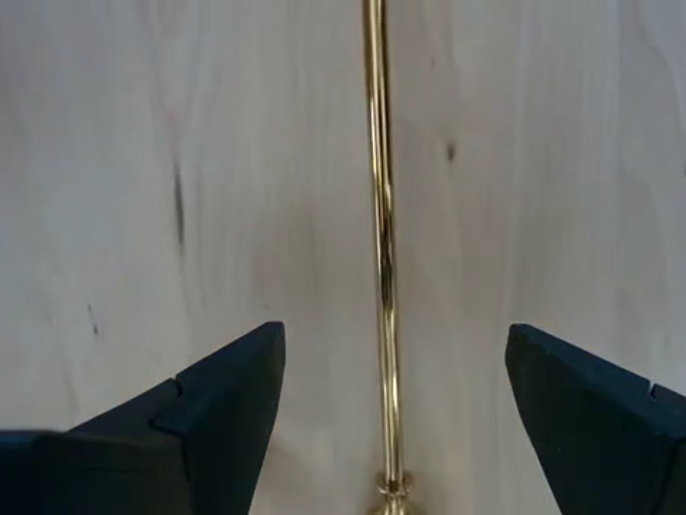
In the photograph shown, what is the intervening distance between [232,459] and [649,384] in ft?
0.224

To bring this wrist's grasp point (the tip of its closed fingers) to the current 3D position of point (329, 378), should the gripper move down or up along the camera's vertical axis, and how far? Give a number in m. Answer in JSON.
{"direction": "down", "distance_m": 0.021}

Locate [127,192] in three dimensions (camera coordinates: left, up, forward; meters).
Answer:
(0.071, 0.021, 0.153)

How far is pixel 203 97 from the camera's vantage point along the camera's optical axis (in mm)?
145

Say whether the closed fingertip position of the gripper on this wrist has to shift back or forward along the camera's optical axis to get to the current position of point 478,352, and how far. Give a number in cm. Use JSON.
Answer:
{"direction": "forward", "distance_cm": 4.1}

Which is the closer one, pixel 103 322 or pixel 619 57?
pixel 619 57

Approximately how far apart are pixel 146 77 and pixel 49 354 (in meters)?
0.103

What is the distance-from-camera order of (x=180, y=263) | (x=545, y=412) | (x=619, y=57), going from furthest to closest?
(x=180, y=263)
(x=619, y=57)
(x=545, y=412)

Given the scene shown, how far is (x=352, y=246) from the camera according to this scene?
5.82 inches

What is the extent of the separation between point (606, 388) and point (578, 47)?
4.11 inches

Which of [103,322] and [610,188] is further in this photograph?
[103,322]

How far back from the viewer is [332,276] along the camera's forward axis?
0.493ft

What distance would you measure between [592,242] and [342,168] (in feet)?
0.264

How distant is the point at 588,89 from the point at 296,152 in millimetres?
88

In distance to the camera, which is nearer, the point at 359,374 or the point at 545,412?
the point at 545,412

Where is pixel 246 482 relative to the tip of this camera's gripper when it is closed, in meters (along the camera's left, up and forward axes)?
(0.029, -0.020, -0.027)

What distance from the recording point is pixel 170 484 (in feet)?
0.181

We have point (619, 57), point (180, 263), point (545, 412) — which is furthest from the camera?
point (180, 263)

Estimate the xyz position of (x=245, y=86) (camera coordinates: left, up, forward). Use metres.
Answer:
(0.030, 0.052, 0.143)

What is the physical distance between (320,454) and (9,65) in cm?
16.5

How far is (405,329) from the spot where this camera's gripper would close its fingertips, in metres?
0.043

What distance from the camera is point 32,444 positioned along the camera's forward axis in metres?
0.035

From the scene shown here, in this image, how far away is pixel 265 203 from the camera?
0.487 ft

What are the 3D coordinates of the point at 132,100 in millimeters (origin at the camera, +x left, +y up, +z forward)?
(67, 50, 147)

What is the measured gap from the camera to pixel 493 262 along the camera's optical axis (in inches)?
5.68

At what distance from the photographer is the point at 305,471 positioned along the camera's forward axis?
0.164 m

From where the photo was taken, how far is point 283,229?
0.489 feet
